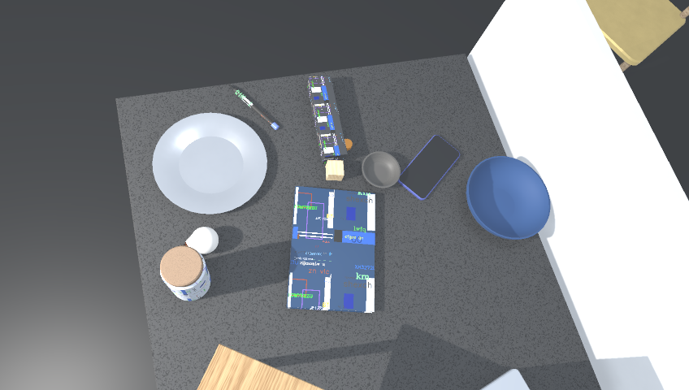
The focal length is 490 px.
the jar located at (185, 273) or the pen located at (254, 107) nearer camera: jar
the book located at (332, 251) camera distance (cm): 91.7
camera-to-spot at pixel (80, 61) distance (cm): 199.2
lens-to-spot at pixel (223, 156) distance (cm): 95.9
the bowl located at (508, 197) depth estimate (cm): 104.1
